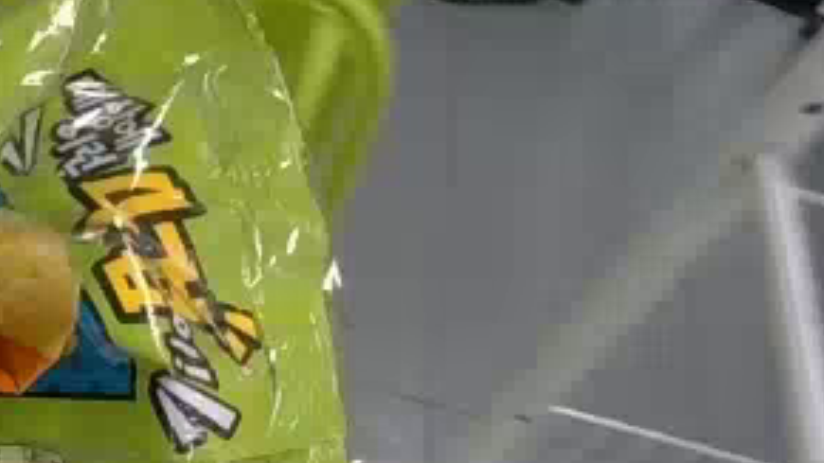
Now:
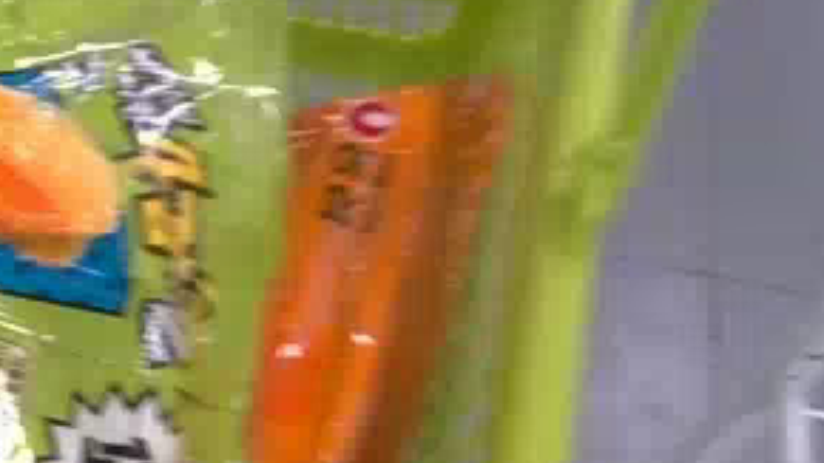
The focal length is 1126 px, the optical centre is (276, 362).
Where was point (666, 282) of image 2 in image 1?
[391, 406]
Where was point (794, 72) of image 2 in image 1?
[510, 231]
